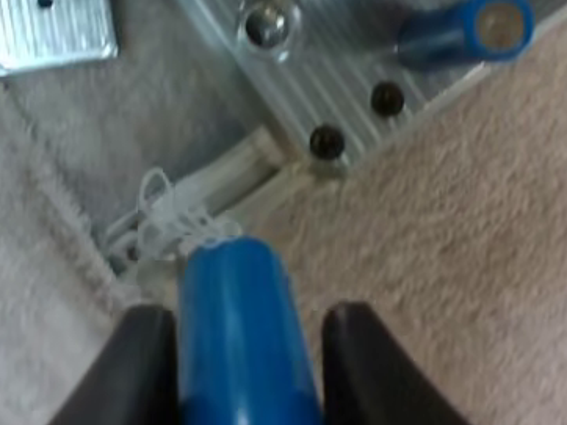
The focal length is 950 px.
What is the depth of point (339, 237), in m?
0.333
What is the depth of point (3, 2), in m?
0.292
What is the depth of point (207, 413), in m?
0.099
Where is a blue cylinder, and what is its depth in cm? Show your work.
Position in the image: (489, 29)
Endpoints: (462, 4), (468, 63)
Span in the image = √((468 − 462)² + (63 − 4)²) = 59 px
Physical span ≈ 1.5 cm
Depth = focal length × physical span / span in the image = 950 × 1.5 / 59 = 24.2 cm
